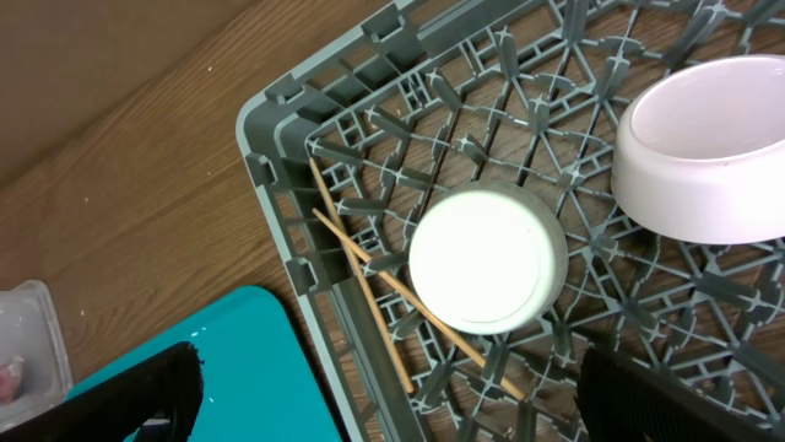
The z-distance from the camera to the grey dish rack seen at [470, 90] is 36 centimeters.
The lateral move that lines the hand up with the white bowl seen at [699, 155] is 16 centimeters to the right.
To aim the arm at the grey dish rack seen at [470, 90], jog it 7 centimeters to the right and 3 centimeters up.
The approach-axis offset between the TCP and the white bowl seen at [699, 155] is 13 centimeters.
